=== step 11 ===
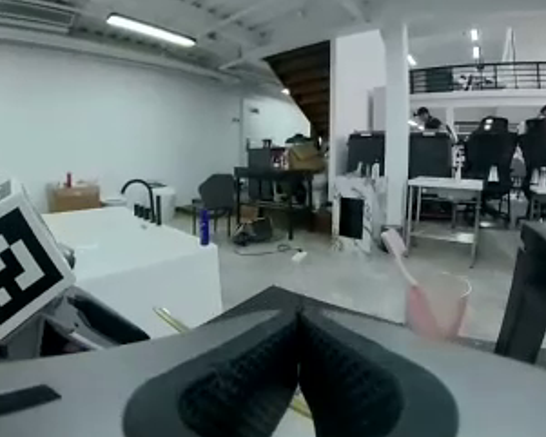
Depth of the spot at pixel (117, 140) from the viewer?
4.47 meters

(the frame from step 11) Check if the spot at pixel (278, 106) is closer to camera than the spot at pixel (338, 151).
no

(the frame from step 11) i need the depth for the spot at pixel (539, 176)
2.08 meters

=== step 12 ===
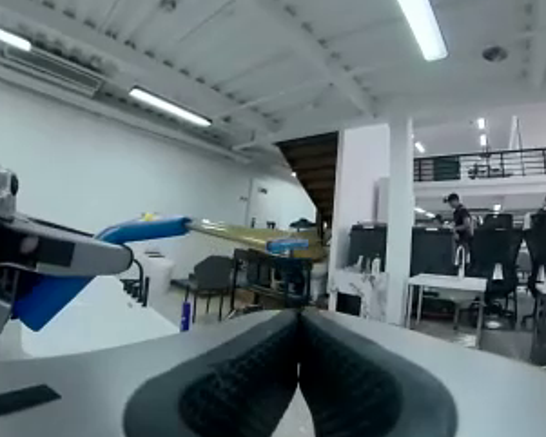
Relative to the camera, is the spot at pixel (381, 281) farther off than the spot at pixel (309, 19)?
yes

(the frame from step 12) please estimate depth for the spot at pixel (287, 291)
3.87 meters

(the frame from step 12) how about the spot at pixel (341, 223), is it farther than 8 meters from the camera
no

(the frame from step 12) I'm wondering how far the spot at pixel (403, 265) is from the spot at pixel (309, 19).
2.87 meters

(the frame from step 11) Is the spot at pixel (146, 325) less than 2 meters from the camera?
yes

